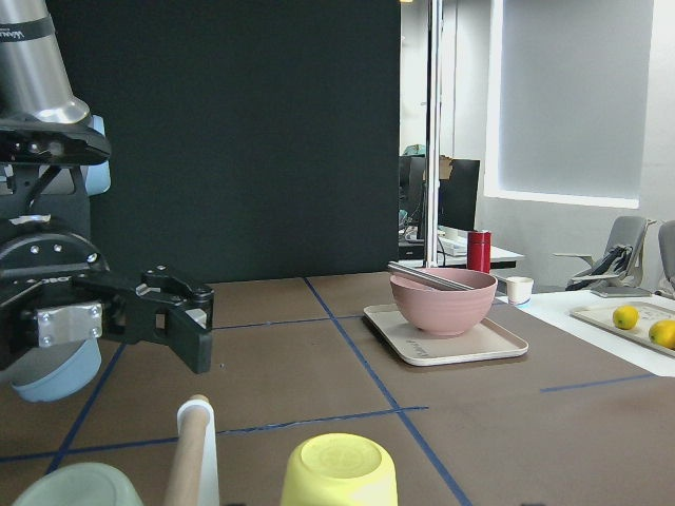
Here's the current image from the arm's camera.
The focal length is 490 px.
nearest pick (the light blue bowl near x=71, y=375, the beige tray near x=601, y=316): light blue bowl
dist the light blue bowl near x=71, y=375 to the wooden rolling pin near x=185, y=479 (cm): 19.2
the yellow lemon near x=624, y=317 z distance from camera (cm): 118.5
